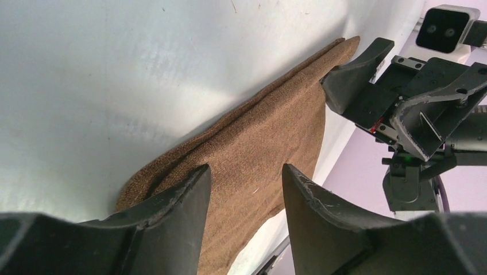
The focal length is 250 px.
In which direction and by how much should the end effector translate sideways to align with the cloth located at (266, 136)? 1.9 cm right
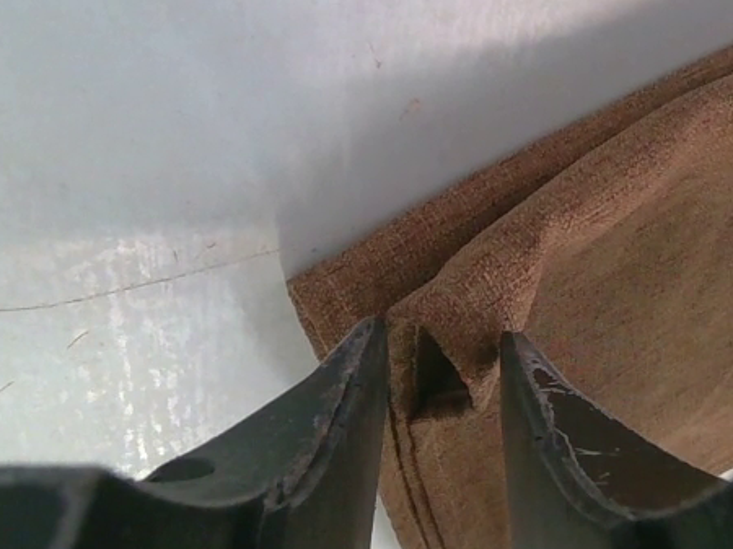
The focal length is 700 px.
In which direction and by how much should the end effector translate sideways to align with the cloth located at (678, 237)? 7.5 cm right
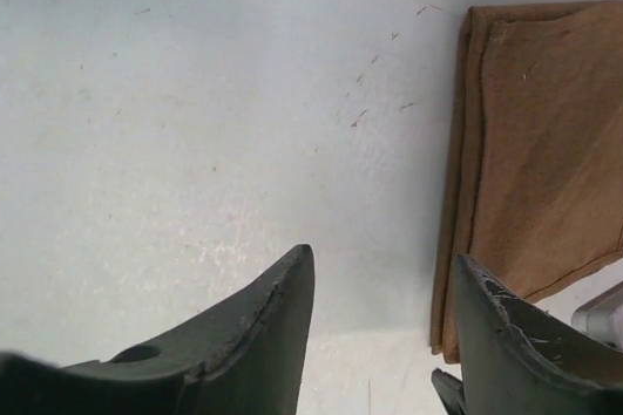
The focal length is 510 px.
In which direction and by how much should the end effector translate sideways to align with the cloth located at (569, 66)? 11.9 cm right
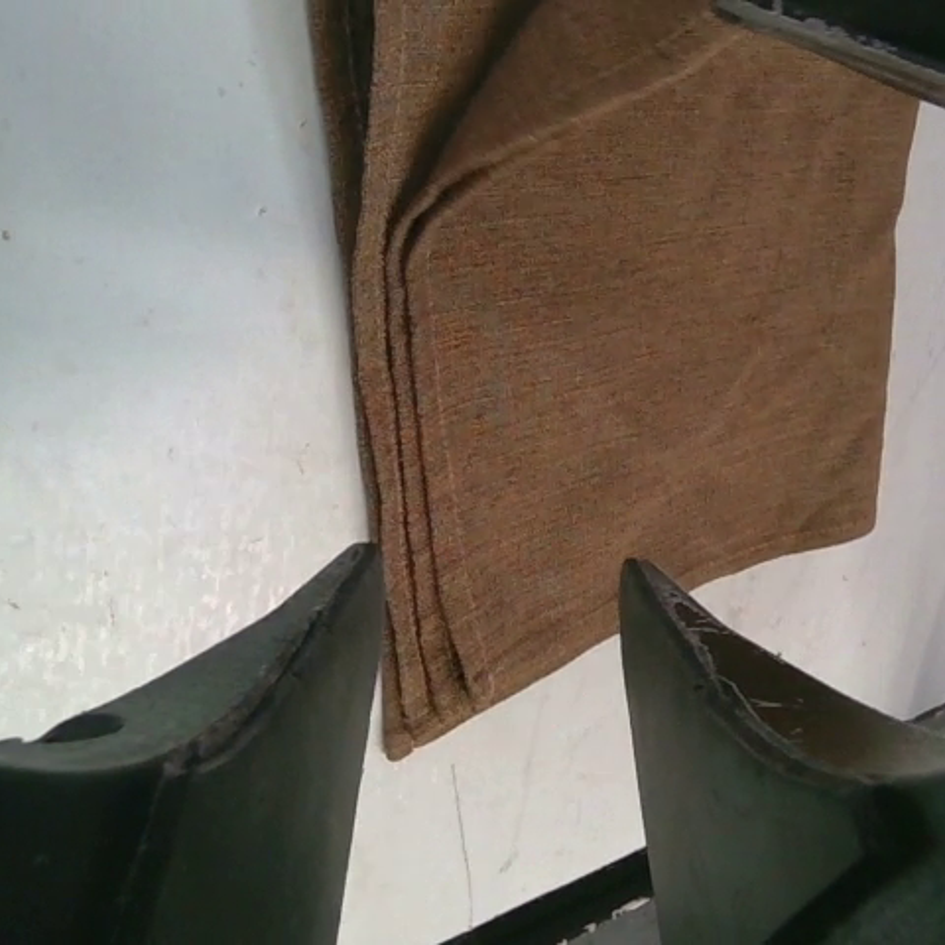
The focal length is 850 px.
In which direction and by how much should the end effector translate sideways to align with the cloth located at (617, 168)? 3.2 cm right
